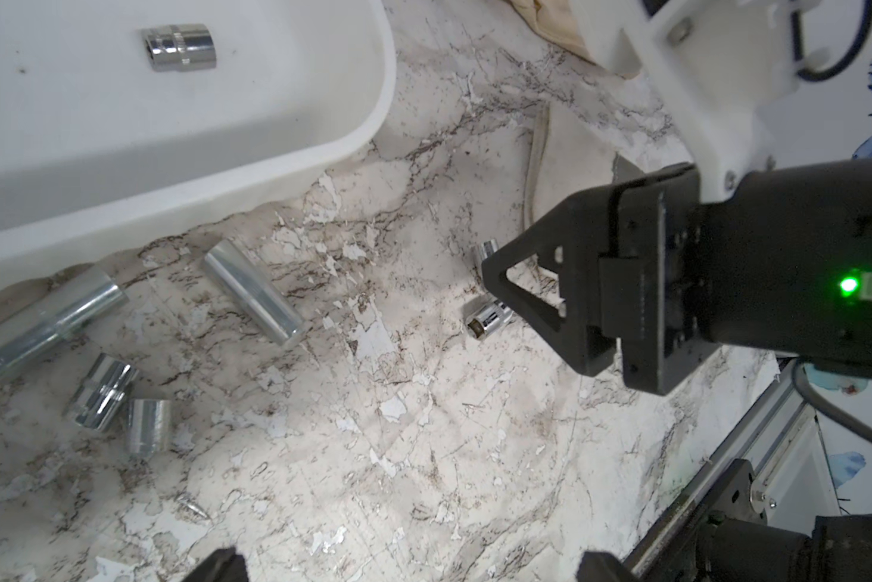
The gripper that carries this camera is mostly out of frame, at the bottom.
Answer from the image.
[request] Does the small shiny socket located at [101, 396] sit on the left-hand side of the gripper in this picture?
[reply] yes
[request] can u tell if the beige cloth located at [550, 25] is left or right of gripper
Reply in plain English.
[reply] For alignment with the beige cloth located at [550, 25], the direction of travel is right.
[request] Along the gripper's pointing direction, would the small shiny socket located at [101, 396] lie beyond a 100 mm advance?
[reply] no
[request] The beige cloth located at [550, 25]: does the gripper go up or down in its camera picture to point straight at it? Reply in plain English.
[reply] In the wrist camera frame, the gripper points at the beige cloth located at [550, 25] by going up.
